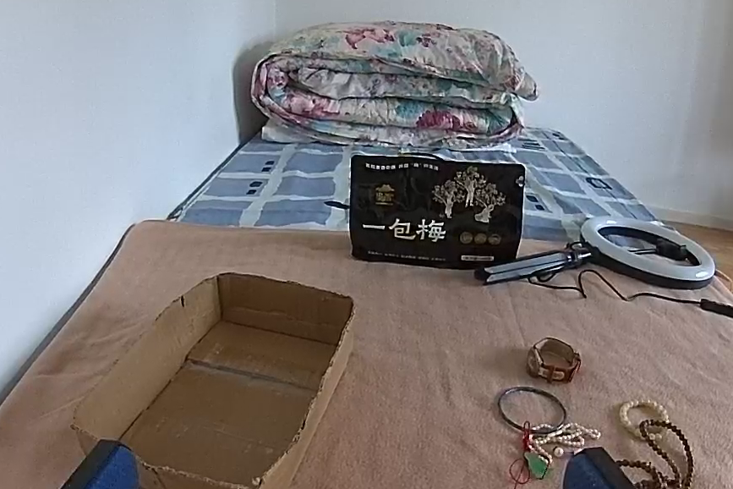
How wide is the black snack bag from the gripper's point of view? Width-wise, the black snack bag comes in at 5.7 inches.
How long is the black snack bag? The length of the black snack bag is about 9.3 inches.
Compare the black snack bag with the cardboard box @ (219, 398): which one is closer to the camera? Checking the black snack bag against the cardboard box @ (219, 398), the one with less depth is the cardboard box.
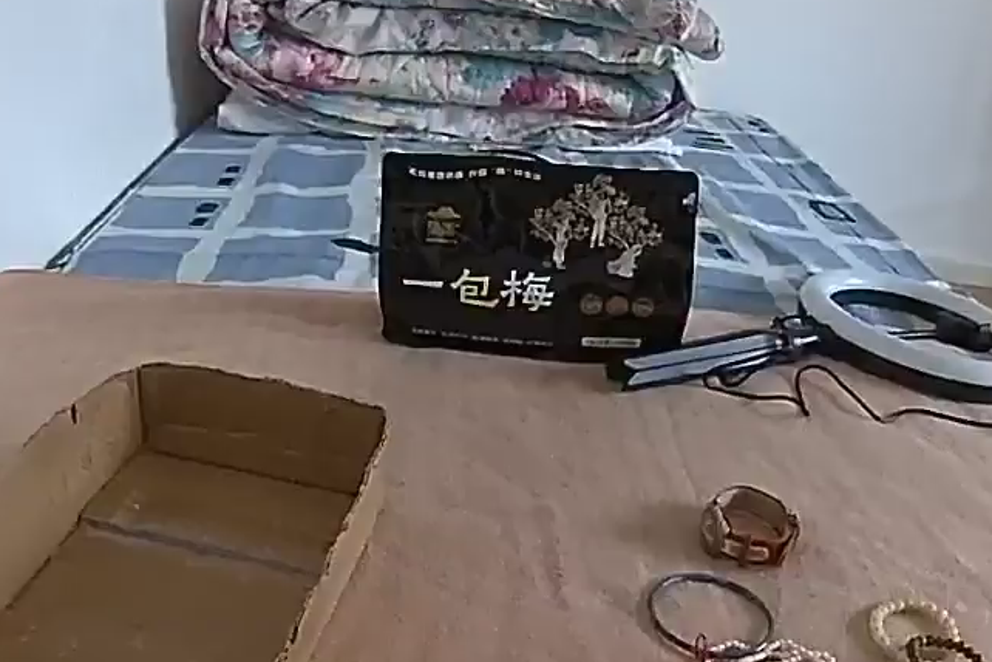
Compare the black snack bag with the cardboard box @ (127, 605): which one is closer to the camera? Checking the black snack bag against the cardboard box @ (127, 605), the one with less depth is the cardboard box.
